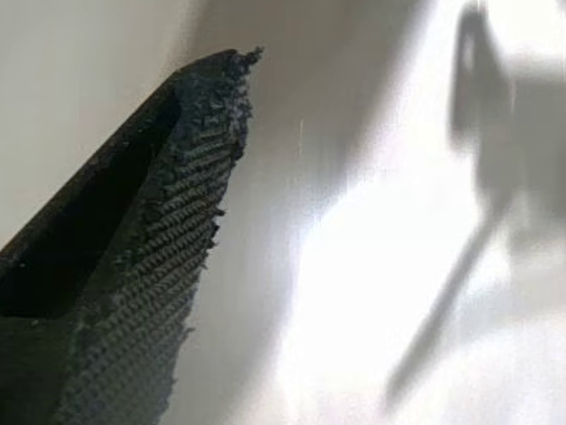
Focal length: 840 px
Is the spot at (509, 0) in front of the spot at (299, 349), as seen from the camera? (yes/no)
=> Yes
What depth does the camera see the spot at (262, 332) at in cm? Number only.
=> 38.0
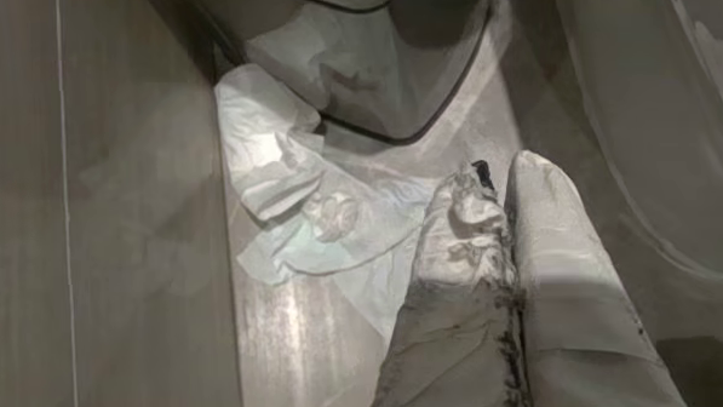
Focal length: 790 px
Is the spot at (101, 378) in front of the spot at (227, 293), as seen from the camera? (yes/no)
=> Yes
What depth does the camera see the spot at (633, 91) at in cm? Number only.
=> 72.0
